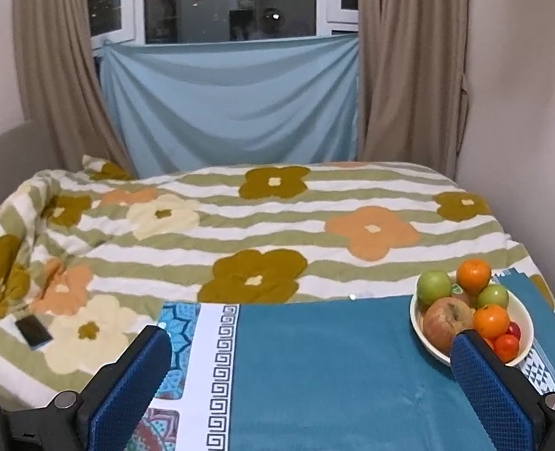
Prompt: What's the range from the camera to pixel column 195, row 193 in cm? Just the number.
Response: 126

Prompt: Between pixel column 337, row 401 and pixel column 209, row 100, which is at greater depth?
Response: pixel column 209, row 100

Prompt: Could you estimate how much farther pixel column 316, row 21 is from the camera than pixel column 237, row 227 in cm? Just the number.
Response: 31

